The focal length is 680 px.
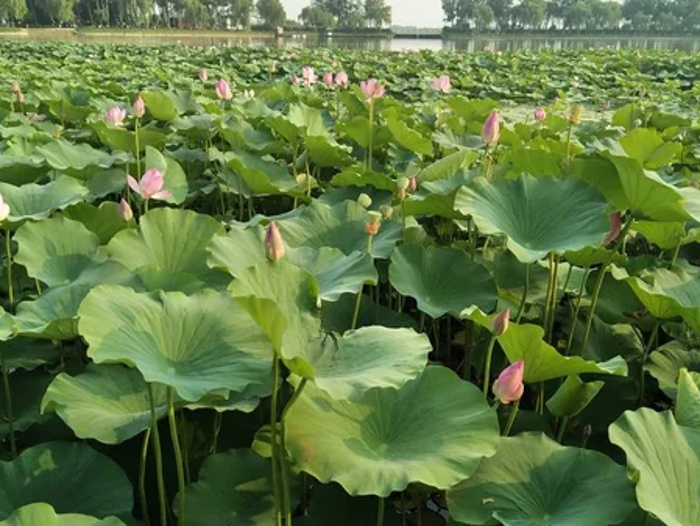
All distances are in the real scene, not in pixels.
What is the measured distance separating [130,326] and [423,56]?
42.7ft

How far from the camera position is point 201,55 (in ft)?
43.4

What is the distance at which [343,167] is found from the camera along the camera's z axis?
277 centimetres

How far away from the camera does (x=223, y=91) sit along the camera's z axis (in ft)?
11.0

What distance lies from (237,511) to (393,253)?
69cm

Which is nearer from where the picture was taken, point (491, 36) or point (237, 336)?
point (237, 336)

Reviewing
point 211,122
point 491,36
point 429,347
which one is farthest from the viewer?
point 491,36

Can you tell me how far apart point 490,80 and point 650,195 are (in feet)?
27.1

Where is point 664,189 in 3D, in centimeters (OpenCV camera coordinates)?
(60, -14, 131)

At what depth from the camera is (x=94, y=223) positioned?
1.95 metres

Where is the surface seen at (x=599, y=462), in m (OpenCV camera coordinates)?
(0.39, 0.31, 1.06)

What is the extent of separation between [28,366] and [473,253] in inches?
43.7

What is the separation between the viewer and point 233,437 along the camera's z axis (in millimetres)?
1395

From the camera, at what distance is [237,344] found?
45.4 inches

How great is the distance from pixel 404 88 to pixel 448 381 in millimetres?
8136

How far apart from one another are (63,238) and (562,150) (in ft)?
5.67

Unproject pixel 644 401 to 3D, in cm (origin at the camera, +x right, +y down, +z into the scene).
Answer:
(66, 31, 154)

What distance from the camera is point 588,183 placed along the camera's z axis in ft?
5.15

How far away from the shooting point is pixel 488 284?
1.60 meters

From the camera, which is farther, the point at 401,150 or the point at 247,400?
the point at 401,150

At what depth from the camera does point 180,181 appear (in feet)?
7.37

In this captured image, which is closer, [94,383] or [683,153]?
[94,383]

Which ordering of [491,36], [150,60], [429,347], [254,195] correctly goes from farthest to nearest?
[491,36], [150,60], [254,195], [429,347]
